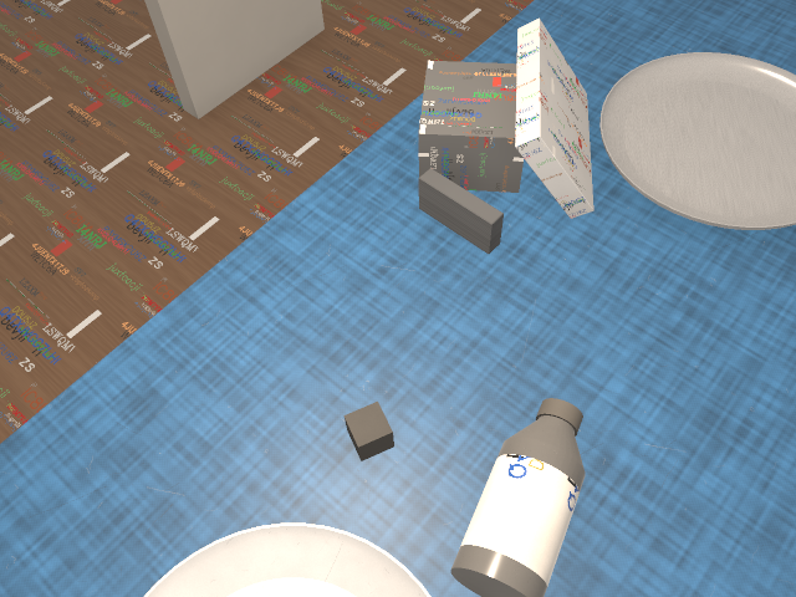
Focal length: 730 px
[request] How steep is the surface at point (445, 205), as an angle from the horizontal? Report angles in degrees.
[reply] 90°.
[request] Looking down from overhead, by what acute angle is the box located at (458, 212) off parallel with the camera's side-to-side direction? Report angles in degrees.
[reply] 42°.
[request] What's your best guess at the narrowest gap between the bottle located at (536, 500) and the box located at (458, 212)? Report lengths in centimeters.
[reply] 15.7 cm.
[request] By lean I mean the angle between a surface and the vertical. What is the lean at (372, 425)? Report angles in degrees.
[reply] 90°.
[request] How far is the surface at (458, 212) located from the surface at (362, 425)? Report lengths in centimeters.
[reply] 20.8 cm.
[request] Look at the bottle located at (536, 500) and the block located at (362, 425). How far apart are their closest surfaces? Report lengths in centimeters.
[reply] 7.4 cm.
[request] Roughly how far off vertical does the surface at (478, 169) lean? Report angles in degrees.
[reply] 0°.
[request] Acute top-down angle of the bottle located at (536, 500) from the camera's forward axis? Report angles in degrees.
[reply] 28°.
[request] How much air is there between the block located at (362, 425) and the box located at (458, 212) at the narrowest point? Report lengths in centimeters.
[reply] 17.6 cm.
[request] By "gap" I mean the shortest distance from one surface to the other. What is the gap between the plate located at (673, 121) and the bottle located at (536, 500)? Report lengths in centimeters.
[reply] 22.3 cm.
